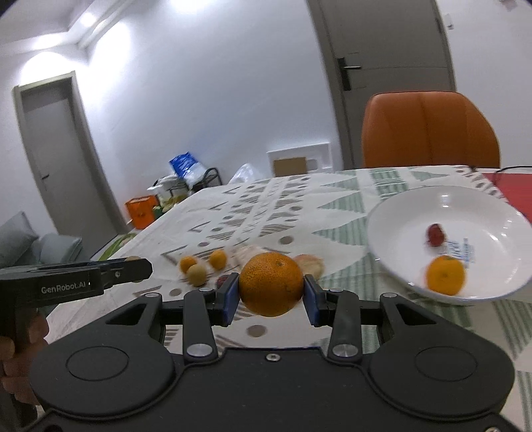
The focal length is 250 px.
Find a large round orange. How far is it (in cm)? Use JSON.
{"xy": [270, 282], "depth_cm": 12.2}
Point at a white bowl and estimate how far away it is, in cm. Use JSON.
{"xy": [486, 233], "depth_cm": 21.7}
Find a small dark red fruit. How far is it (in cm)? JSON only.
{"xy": [435, 233], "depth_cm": 23.1}
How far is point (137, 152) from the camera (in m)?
2.185
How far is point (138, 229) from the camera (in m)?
2.505
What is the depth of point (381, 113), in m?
0.634
